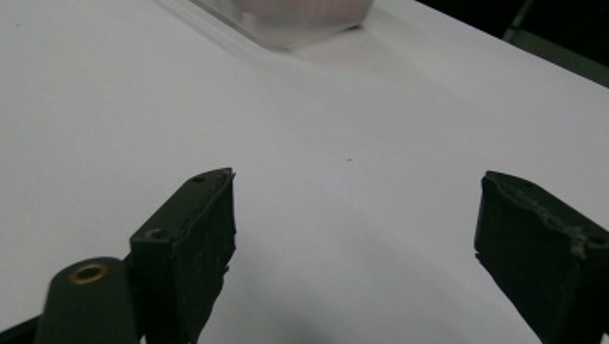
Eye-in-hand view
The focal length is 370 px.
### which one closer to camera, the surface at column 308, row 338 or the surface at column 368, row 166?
The surface at column 308, row 338.

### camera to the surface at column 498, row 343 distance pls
14 cm.

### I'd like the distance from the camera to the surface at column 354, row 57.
30 cm.

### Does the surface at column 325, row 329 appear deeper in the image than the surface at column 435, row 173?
No.

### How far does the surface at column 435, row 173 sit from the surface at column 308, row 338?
12 cm.

